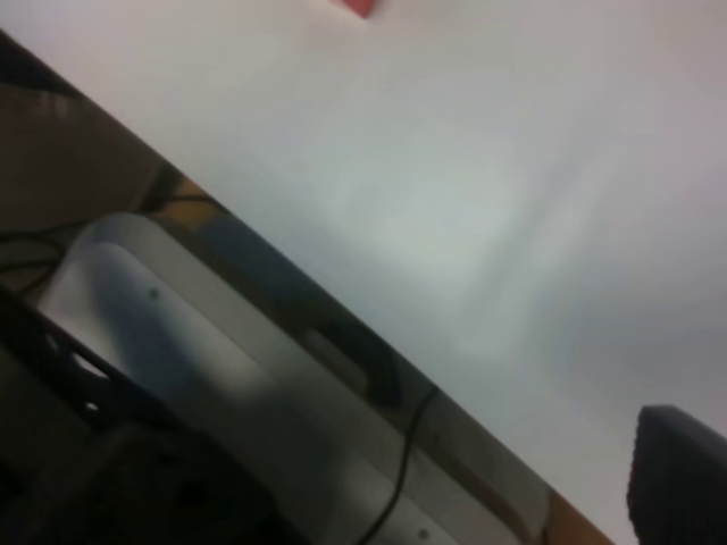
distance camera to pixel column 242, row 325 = 0.523 metres.
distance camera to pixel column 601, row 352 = 0.322 metres.
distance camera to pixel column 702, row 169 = 0.303 metres.
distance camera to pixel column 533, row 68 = 0.323 metres.
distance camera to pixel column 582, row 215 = 0.321 metres.
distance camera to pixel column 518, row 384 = 0.337 metres.
